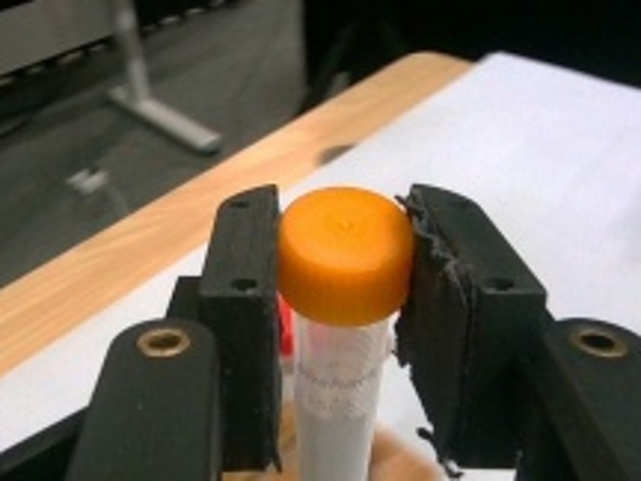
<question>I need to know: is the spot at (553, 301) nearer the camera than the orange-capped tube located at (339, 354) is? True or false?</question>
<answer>False</answer>
